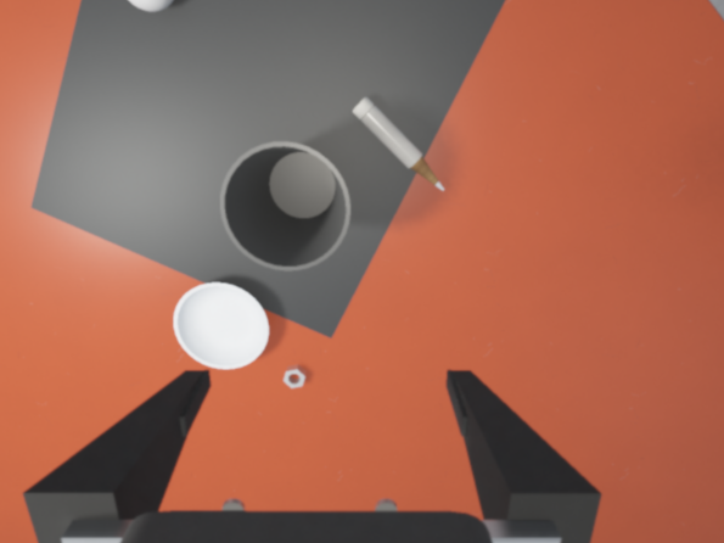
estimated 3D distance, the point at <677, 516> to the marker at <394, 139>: 517 mm
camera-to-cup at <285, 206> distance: 427 mm
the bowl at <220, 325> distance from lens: 466 mm
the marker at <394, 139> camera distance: 395 mm
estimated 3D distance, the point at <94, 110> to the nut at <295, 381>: 301 mm
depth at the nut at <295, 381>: 485 mm
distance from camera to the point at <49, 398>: 503 mm
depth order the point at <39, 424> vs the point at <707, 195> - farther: The point at <39, 424>
